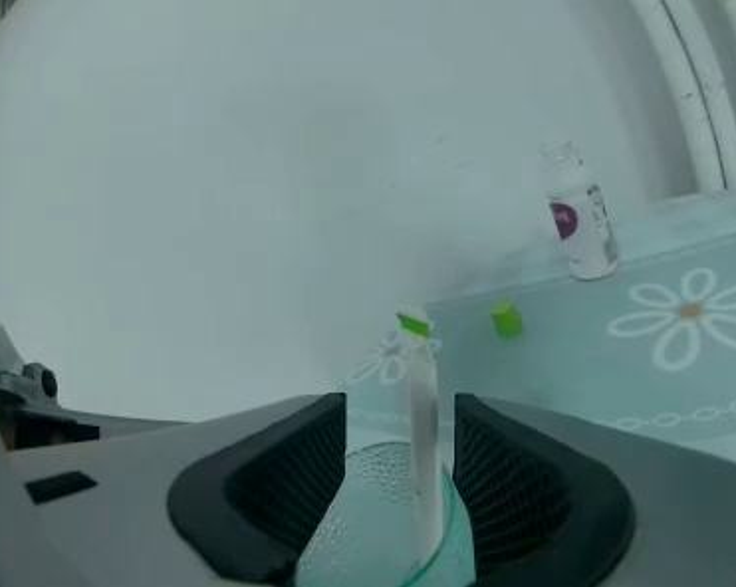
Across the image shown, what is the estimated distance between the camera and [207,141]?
26.28 inches

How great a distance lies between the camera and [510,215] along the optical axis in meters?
0.665

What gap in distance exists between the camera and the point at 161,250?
2.499 feet

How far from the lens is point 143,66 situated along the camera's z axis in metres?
0.608

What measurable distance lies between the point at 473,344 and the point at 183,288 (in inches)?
30.54

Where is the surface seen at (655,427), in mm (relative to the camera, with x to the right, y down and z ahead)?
(188, 99, 146)

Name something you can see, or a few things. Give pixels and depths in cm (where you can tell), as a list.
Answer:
- small white bottle [576,221]: 30.9 cm
- cup [377,550]
- pale straw [415,411]
- green cube [504,322]: 33.8 cm

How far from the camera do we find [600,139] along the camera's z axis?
58.3 cm

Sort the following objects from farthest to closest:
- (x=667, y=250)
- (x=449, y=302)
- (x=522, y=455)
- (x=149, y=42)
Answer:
(x=149, y=42) → (x=449, y=302) → (x=667, y=250) → (x=522, y=455)

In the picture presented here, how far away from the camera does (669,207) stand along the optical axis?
0.357 m

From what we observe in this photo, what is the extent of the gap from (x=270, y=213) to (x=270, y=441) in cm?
70.7

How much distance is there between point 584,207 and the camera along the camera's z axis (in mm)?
297

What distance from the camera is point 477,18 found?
52.9 cm

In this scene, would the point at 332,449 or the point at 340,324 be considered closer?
the point at 332,449

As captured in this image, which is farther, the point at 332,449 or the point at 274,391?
the point at 274,391

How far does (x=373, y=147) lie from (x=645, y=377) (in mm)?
662

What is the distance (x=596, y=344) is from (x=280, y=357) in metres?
0.739

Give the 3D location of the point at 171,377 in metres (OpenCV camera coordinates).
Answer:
(-0.622, 0.279, 0.879)
